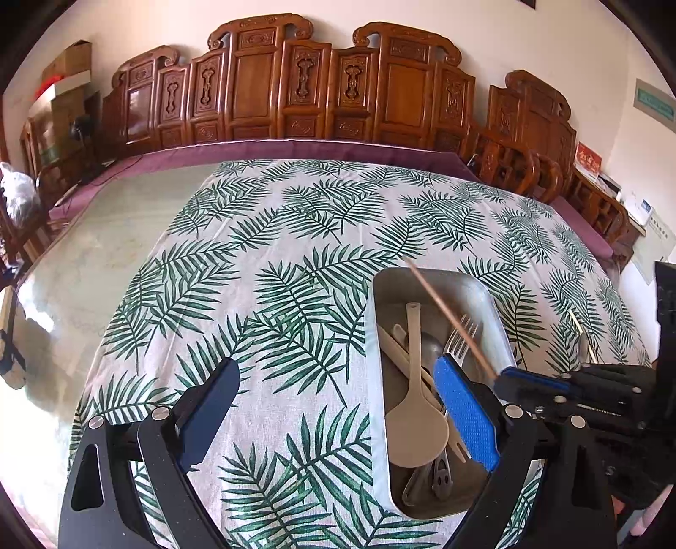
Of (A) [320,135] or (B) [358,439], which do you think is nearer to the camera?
(B) [358,439]

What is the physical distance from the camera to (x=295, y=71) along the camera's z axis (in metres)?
0.869

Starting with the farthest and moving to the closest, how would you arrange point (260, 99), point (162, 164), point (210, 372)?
1. point (260, 99)
2. point (162, 164)
3. point (210, 372)

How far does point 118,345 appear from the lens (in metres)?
0.207

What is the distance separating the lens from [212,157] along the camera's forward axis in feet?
2.804

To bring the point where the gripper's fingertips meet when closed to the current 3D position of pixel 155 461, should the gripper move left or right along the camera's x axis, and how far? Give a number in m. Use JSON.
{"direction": "left", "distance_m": 0.051}

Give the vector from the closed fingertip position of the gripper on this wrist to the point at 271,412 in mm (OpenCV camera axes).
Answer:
(-54, 68, 62)

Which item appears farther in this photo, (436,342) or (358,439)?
(436,342)

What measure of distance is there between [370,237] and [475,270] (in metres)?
0.161

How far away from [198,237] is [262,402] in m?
0.261

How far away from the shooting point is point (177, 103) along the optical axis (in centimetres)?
89.3

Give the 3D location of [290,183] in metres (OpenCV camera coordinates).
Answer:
(-0.089, -0.197, 0.460)

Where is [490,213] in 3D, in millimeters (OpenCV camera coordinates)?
(322, -155, 463)

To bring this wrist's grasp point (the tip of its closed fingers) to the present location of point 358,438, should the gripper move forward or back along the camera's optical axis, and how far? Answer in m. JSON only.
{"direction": "forward", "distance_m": 0.053}

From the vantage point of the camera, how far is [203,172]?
1.632 feet

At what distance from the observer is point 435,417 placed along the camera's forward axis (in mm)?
176

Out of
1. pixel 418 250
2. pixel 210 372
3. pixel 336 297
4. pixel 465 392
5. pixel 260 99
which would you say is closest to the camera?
pixel 465 392

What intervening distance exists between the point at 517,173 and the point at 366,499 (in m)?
0.988

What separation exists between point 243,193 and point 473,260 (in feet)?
1.323

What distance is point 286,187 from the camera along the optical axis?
448mm

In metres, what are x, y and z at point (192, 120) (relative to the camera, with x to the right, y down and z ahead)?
(-0.732, -0.844, 0.957)

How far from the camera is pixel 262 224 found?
36.5 cm

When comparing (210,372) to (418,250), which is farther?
(418,250)

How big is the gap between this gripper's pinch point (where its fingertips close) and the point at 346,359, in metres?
0.107

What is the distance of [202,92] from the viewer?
2.892ft

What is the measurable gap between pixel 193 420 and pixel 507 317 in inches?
13.26

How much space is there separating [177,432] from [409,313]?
0.745ft
